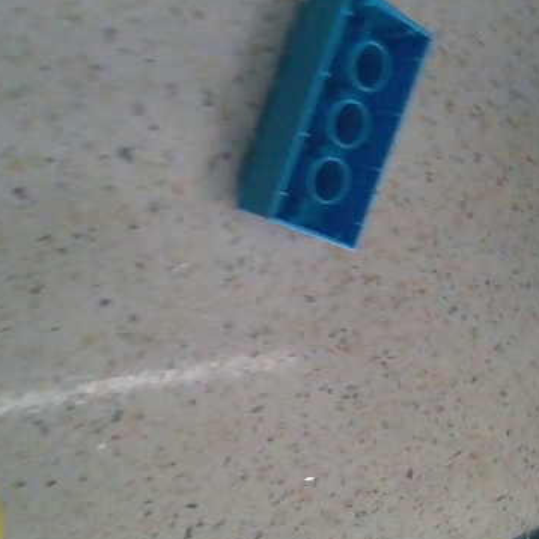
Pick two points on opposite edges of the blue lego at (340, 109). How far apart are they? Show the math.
Physical span: about 3.6 cm
Endpoints: (274, 86), (396, 130)
Apparent span = sqrt((396 - 274)^2 + (130 - 86)^2) = 130 px
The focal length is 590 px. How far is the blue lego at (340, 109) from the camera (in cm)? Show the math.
Distance = focal length * physical span / apparent span = 590 * 3.6 / 130 = 16.3 cm
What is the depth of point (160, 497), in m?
0.19
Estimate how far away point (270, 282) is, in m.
0.18
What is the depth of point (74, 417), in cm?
16.4
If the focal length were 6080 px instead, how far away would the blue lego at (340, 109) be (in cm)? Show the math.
Distance = focal length * physical span / apparent span = 6080 * 3.6 / 130 = 168.4 cm
